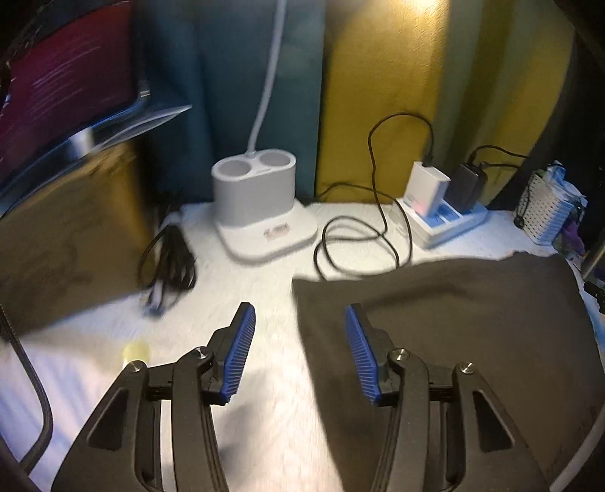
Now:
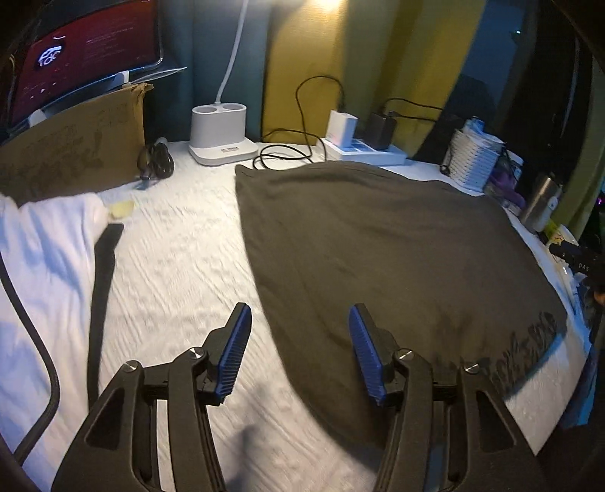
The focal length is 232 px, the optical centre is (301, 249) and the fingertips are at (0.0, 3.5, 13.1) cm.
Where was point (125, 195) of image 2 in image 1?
[133, 325]
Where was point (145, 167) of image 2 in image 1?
[151, 282]
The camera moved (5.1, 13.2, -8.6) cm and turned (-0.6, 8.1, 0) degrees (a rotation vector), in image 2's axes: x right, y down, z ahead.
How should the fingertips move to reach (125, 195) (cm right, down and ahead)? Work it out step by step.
In image 1: (133, 325)
Lens distortion: too large to triangulate
Estimated depth ≈ 22.3 cm
Right of the camera ≈ -22.1 cm
Down from the camera ≈ -6.8 cm
Offset = (right, down, depth) - fingertips = (-22.1, -6.8, 22.3) - (0.0, 3.5, 13.1) = (-22.1, -10.3, 9.2) cm
If I closed now, would that point be between the fingertips? no
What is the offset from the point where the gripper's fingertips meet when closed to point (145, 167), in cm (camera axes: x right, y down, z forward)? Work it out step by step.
In image 1: (151, 282)
Lens distortion: too large to triangulate
Estimated depth ≈ 23.5 cm
Right of the camera ≈ -20.1 cm
Down from the camera ≈ -10.6 cm
Offset = (right, down, depth) - fingertips = (-20.1, -10.6, 23.5) - (0.0, 3.5, 13.1) = (-20.1, -14.1, 10.4) cm
If I closed now, would that point be between the fingertips? no
